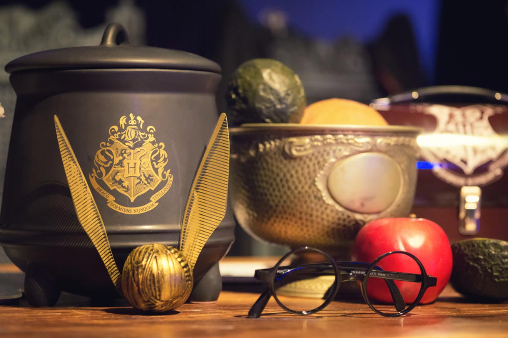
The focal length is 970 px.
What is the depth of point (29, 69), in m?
0.76
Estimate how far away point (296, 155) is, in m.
0.85
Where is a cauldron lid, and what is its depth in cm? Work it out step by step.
Location: (112, 56)
Edge pixels: (5, 67), (217, 63)
Apparent span = √((217 - 5)² + (67 - 63)²) = 212 px
True span ≈ 16.4 cm
Depth = focal length · true span / apparent span = 970 · 16.4 / 212 = 75.0 cm
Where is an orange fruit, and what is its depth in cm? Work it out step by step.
Location: (341, 113)
Edge pixels: (304, 111), (385, 120)
Apparent span = √((385 - 304)² + (120 - 111)²) = 81 px
True span ≈ 7.4 cm
Depth = focal length · true span / apparent span = 970 · 7.4 / 81 = 88.6 cm
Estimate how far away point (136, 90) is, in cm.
75.2
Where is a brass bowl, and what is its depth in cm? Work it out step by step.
Location: (319, 181)
Edge pixels: (231, 189), (415, 172)
Apparent span = √((415 - 231)² + (189 - 172)²) = 185 px
True span ≈ 16.5 cm
Depth = focal length · true span / apparent span = 970 · 16.5 / 185 = 86.5 cm
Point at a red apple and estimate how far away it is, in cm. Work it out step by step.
Location: (411, 243)
Edge pixels: (356, 235), (451, 270)
Apparent span = √((451 - 356)² + (270 - 235)²) = 101 px
True span ≈ 8.3 cm
Depth = focal length · true span / apparent span = 970 · 8.3 / 101 = 79.7 cm
